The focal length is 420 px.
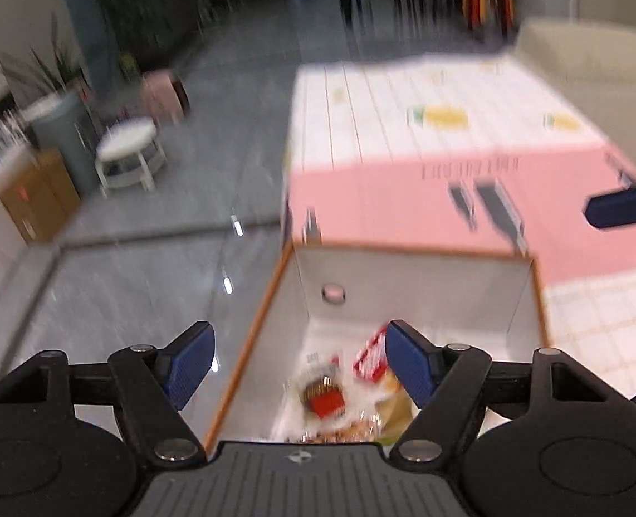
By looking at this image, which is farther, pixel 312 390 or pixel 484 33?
pixel 484 33

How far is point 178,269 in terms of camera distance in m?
1.13

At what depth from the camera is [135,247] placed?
4.008 feet

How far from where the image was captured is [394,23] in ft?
9.37

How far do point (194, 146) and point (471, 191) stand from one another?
1377 mm

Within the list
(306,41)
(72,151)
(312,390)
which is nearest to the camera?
(312,390)

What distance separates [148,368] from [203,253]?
1113 millimetres

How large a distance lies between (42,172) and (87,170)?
0.22m

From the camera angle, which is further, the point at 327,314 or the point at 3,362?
the point at 3,362

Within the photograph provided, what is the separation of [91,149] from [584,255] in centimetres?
164.2

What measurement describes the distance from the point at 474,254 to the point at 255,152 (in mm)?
1336

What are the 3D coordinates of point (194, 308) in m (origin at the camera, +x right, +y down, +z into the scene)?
(-0.313, 0.129, 1.021)

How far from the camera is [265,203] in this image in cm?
129.7

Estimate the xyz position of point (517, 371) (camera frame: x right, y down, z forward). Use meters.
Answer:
(0.049, 0.028, 0.091)

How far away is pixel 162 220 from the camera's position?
1.31 m

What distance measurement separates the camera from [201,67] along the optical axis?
8.359 feet

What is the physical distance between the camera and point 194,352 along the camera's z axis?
115 millimetres

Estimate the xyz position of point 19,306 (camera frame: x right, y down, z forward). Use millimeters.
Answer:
(-963, 172, 1094)

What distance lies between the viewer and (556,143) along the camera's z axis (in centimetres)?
62.6

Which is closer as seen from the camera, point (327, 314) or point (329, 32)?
point (327, 314)

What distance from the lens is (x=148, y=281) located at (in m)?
1.11

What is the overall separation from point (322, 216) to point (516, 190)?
11.32 inches

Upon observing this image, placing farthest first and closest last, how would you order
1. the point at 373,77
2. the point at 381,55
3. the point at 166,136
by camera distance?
the point at 381,55
the point at 166,136
the point at 373,77
